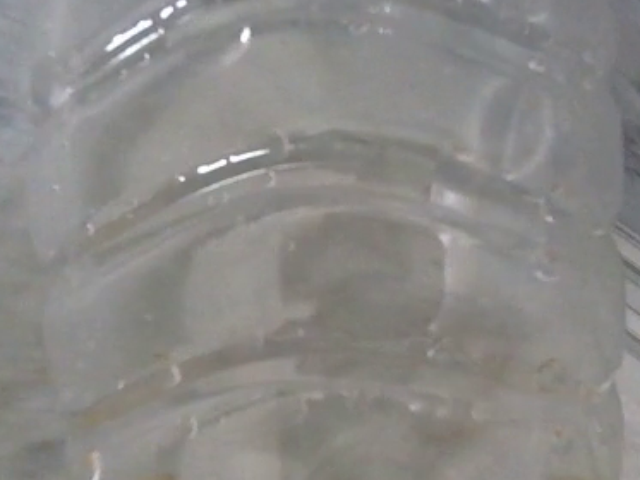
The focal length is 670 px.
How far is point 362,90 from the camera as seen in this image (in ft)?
0.55

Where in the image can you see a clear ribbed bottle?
[321, 278]

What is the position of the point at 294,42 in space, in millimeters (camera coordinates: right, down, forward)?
(-6, -49, 168)

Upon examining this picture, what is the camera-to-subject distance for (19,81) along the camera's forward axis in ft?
1.65

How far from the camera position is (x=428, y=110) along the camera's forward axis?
175 millimetres

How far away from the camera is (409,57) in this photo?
0.573 feet

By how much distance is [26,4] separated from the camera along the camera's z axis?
47.5 centimetres

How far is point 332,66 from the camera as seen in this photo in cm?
16.8

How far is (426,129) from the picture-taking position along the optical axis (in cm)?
17.4

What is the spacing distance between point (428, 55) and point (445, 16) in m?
0.01

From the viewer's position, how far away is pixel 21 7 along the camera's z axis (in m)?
0.47

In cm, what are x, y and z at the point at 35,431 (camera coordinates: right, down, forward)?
(-16.8, 11.3, 40.0)

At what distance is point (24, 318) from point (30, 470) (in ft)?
0.32

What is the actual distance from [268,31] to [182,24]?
2.4cm
